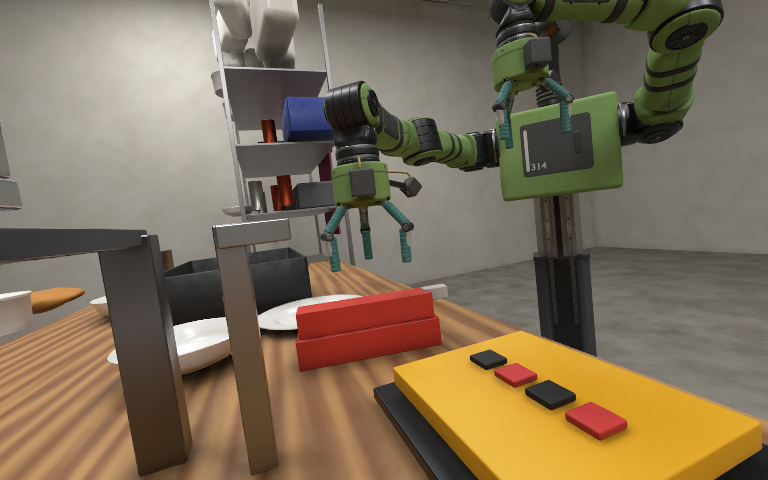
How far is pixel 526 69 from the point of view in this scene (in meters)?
0.501

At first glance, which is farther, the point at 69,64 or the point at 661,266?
the point at 661,266

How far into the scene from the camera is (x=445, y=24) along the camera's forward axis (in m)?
5.141

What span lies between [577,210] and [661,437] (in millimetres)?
907

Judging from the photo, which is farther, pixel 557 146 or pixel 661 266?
pixel 661 266

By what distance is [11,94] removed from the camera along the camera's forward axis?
342.8 centimetres

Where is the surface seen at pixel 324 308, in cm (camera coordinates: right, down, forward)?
(-8.9, 10.2, 49.8)

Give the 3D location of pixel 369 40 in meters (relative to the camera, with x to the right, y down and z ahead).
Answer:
(-0.206, -2.833, 4.729)

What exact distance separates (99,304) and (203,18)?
4.388 metres

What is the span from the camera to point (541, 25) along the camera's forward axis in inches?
31.10

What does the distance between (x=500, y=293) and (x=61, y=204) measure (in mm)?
4960

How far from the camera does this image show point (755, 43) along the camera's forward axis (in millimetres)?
4084

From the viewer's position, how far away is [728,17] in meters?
4.274

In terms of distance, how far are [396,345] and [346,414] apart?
0.158m

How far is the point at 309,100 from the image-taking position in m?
2.196

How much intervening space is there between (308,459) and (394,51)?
5437mm

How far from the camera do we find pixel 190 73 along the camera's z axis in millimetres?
3976

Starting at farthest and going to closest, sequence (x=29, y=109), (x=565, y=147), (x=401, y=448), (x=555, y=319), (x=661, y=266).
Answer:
1. (x=661, y=266)
2. (x=29, y=109)
3. (x=555, y=319)
4. (x=565, y=147)
5. (x=401, y=448)

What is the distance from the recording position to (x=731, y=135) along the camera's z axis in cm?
440.0

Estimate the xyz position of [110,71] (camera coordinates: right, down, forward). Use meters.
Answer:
(-3.046, -1.877, 3.709)

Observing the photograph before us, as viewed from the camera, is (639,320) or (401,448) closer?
(401,448)

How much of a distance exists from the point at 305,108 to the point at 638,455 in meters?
2.319

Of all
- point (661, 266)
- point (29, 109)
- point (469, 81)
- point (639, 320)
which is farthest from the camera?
point (469, 81)
